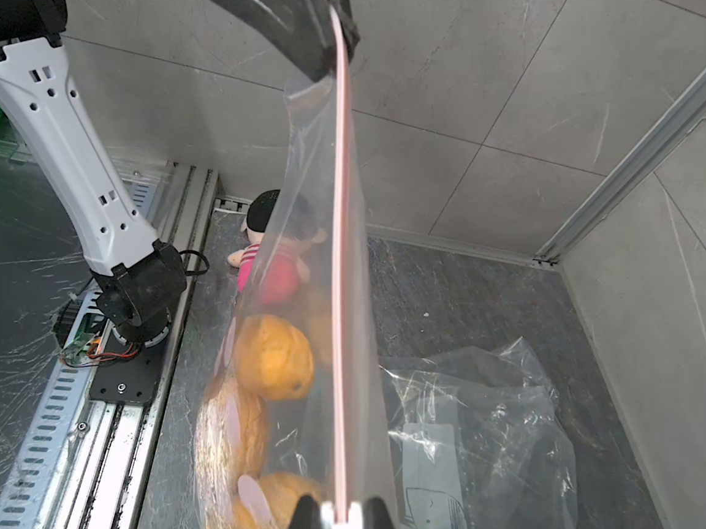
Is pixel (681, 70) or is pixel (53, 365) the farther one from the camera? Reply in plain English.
Farther: pixel (681, 70)

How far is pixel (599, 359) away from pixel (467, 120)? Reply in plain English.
Close to 48 cm.

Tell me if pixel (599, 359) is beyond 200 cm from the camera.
No.

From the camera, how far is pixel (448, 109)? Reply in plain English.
Roughly 68 cm from the viewpoint.

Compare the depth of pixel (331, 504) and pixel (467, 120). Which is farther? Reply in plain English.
Pixel (467, 120) is the more distant one.

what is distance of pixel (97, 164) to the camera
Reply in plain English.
About 39 cm.

